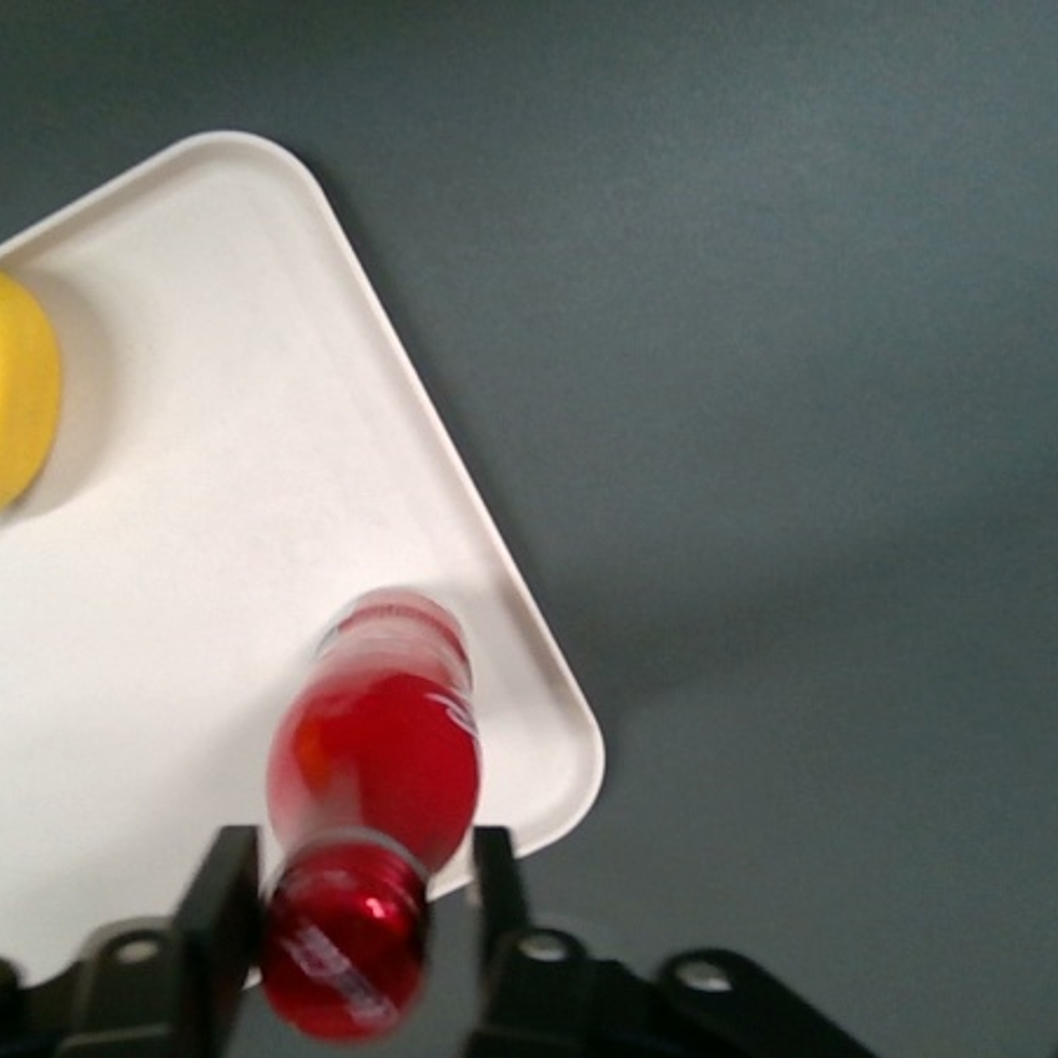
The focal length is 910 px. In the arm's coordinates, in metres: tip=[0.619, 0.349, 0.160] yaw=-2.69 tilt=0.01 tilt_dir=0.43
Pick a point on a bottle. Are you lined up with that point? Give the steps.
Bottle: at (378, 749)
Where the gripper would land: (352, 874)
Gap right in the picture ≈ 0.004 m
Gap up in the picture ≈ 0.015 m
Picture right, in the arm's axes = (cos(yaw), sin(yaw)) = (cos(-2.69), sin(-2.69)) = (-0.900, -0.436)
Picture up, in the arm's axes = (-sin(yaw), cos(yaw)) = (0.436, -0.900)
Move = gap right × picture right + gap up × picture up = 0.004 × (-0.900, -0.436) + 0.015 × (0.436, -0.900) = (0.003, -0.015) m
Goal = tip + move = (0.619, 0.349) + (0.003, -0.015) = (0.622, 0.334) m
Length of the move = √(0.003² + (-0.015)²) = 0.015 m
Lined up (within 0.02 m)? 0.015 < 0.02, so yes
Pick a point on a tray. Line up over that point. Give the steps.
Tray: at (118, 679)
Where the gripper would land: (352, 874)
Gap right in the picture ≈ -0.095 m
Gap up in the picture ≈ -0.005 m, ignoring height (the point only appears above the landing spot because of the viewpoint)
Picture right, in the arm's axes = (cos(yaw), sin(yaw)) = (cos(-2.69), sin(-2.69)) = (-0.900, -0.436)
Picture up, in the arm's axes = (-sin(yaw), cos(yaw)) = (0.436, -0.900)
Move = gap right × picture right + gap up × picture up = -0.095 × (-0.900, -0.436) + (-0.005) × (0.436, -0.900) = (0.083, 0.046) m
Goal = tip + move = (0.619, 0.349) + (0.083, 0.046) = (0.702, 0.395) m
Length of the move = √(0.083² + 0.046²) = 0.095 m
Lined up before moving (within 0.02 m)? 0.095 ≥ 0.02, so no
